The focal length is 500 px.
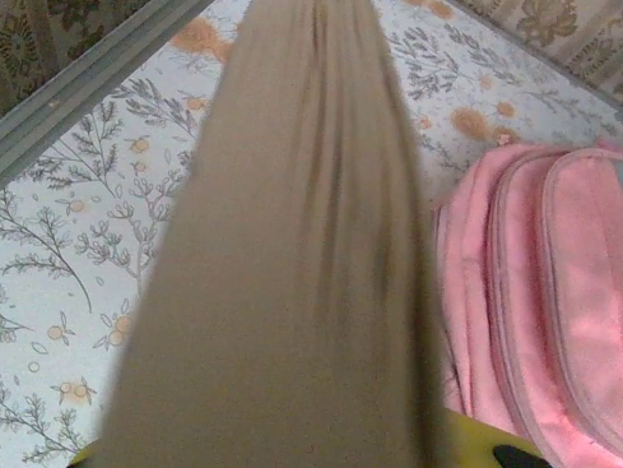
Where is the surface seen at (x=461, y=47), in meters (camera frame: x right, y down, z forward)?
(0.166, -0.205, 0.542)

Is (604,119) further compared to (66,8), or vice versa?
(604,119)

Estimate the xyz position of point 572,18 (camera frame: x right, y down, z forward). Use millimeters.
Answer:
(300, -247, 564)

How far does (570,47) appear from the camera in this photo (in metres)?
0.59

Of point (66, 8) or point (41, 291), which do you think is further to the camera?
point (66, 8)

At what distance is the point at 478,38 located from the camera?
0.56m

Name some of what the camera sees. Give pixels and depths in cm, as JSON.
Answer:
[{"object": "bag", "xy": [598, 288], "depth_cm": 30.2}]

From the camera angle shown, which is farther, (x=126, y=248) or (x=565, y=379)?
(x=126, y=248)

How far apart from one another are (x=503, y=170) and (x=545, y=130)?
197 mm

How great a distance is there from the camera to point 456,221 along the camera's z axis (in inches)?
13.45

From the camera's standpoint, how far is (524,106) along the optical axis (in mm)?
531

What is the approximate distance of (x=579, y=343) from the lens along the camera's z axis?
29.4 centimetres

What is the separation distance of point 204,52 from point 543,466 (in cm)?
43.8

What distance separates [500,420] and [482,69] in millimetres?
382

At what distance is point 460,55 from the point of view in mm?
536

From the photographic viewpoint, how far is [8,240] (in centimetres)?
32.3

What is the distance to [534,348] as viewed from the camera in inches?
12.15

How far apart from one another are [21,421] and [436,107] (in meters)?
0.43
